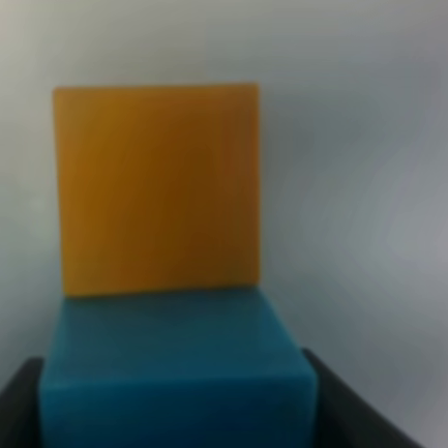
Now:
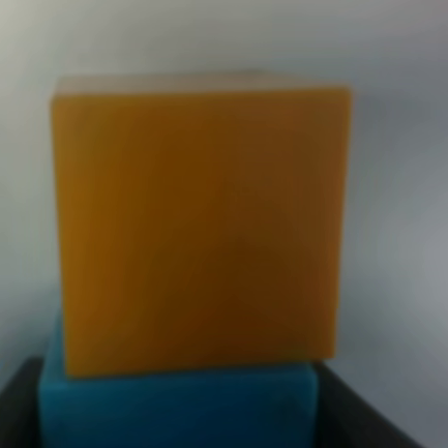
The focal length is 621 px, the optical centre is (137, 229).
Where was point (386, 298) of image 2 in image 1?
[317, 253]
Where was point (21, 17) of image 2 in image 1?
[14, 61]
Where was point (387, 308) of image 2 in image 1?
[319, 261]
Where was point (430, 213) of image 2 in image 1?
[343, 183]
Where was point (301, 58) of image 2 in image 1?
[227, 73]
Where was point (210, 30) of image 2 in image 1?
[156, 58]
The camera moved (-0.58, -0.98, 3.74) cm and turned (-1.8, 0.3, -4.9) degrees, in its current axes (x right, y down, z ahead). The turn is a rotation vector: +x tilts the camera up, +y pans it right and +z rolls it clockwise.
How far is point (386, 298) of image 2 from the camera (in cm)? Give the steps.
Same point in image 1: (317, 253)
Lens distortion: small
With the camera's turn undone = (317, 253) rotated by (1.8, -0.3, 4.9) degrees = (311, 249)
Parallax in x = 311 − 386 = -75 px
Pixels from centre = 311 − 137 = 174 px
Depth = (focal length × move right − pixels from centre × move ahead) ÷ parallax = (621 × (-0.58) − 174 × 3.74) ÷ (-75) = (-360.18 − 650.76) ÷ (-75) = -1010.94 ÷ (-75) = 13.5 cm
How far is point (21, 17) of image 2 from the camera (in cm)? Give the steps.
Same point in image 1: (14, 61)
Lens distortion: small
With the camera's turn undone = (14, 61) rotated by (1.8, -0.3, 4.9) degrees = (25, 30)
Parallax in y = 30 − 17 = 13 px
Pixels from centre = 30 − 229 = -199 px
Depth = (focal length × move down − pixels from centre × move ahead) ÷ parallax = (621 × (-0.98) − (-199) × 3.74) ÷ 13 = (-608.58 − (-744.26)) ÷ 13 = 135.68 ÷ 13 = 10.4 cm
